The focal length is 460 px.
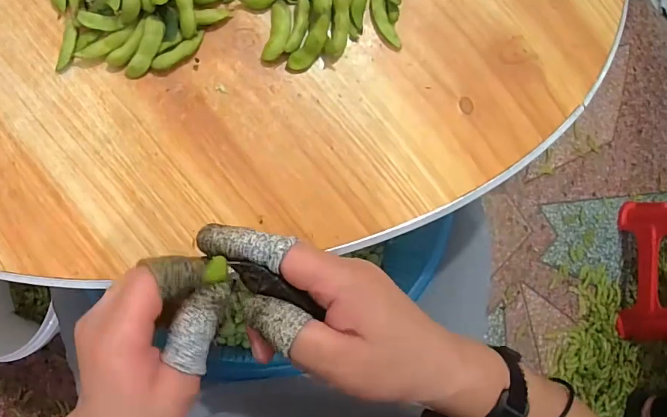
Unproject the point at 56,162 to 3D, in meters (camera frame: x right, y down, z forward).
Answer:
(-0.186, -0.036, 0.271)

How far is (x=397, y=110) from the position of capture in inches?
12.35

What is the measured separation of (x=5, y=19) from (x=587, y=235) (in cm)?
138.7

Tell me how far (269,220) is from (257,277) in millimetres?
69

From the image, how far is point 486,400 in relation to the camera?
9.25 inches

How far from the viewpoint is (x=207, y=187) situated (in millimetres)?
288

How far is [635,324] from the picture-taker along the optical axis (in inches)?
45.89

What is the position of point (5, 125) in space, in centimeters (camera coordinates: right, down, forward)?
(-23.1, -6.6, 26.6)

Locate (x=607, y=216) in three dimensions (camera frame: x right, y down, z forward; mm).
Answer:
(857, 2, 1227)

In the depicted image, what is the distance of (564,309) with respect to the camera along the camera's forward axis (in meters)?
1.17

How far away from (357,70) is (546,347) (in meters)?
1.12

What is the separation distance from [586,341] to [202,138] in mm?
1265

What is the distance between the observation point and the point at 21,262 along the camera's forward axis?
0.26 meters

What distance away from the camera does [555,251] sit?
1.19m

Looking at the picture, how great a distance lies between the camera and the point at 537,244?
1182 millimetres

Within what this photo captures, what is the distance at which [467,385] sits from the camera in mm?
227

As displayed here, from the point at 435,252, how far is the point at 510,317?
814mm
